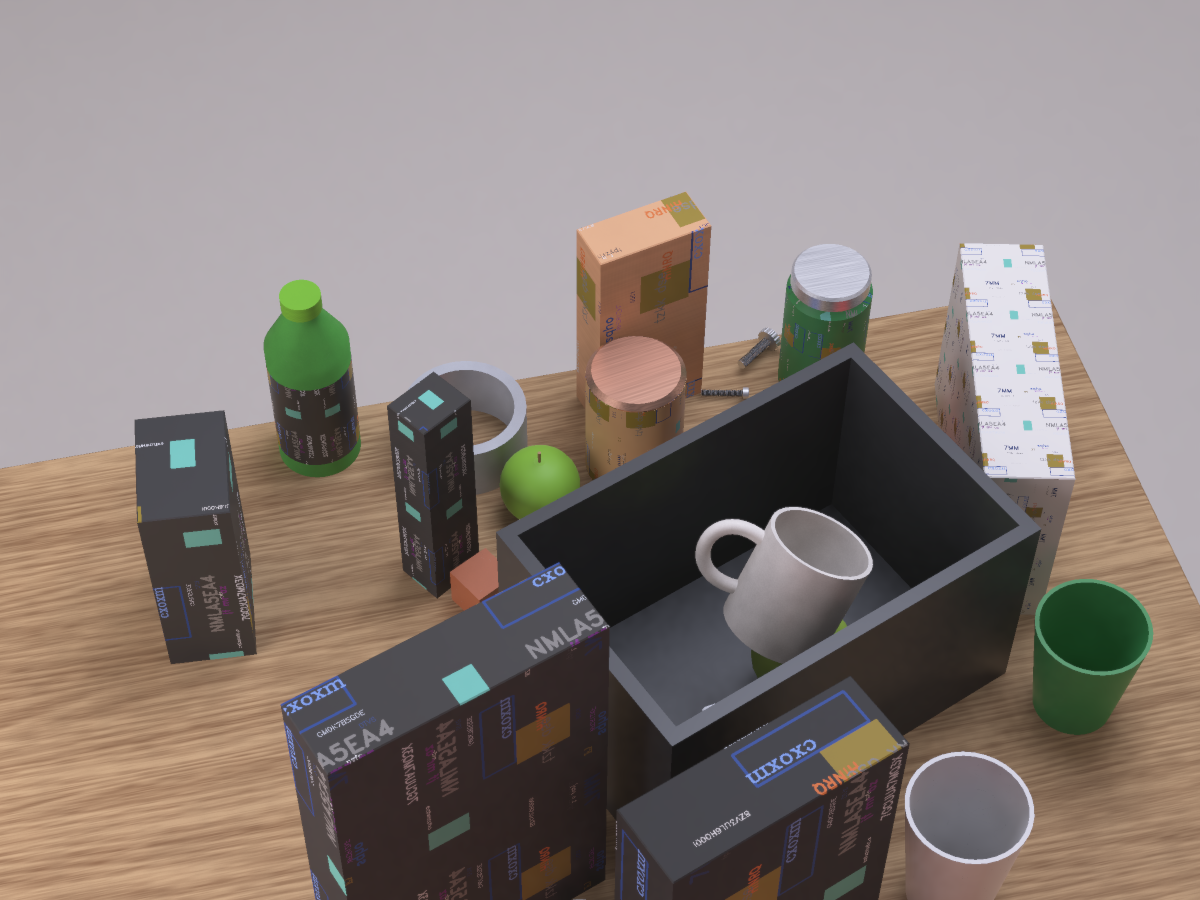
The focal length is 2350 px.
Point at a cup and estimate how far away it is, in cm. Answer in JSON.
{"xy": [1086, 641], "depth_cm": 166.3}
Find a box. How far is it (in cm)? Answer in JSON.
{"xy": [434, 481], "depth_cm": 162.4}
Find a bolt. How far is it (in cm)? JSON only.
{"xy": [764, 343], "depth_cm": 186.9}
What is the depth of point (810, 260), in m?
1.77
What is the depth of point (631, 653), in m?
1.69
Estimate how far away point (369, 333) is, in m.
2.79
